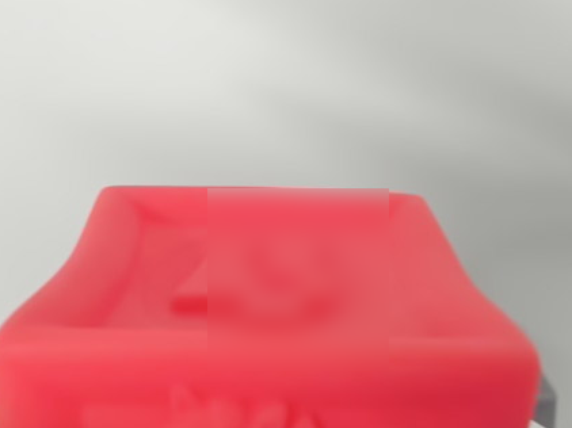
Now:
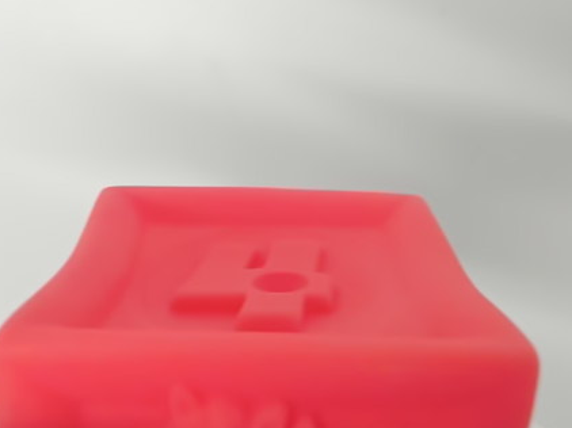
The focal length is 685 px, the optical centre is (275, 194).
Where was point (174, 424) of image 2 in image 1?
moved
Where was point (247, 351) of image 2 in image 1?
moved
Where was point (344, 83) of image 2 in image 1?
out of view
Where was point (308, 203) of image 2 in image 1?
moved
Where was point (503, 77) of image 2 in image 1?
out of view
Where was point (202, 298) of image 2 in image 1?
moved
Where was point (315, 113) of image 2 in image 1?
out of view
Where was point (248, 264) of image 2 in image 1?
moved
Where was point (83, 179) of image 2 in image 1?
out of view
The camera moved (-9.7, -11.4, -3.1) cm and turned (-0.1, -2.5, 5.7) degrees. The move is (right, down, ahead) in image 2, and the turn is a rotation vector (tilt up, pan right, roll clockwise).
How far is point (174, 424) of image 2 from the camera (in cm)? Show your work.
Match in image 1: it moved, so can't triangulate
Depth ≈ 7.2 cm
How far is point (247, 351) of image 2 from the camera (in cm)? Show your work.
Match in image 1: it moved, so can't triangulate
Depth ≈ 6.9 cm
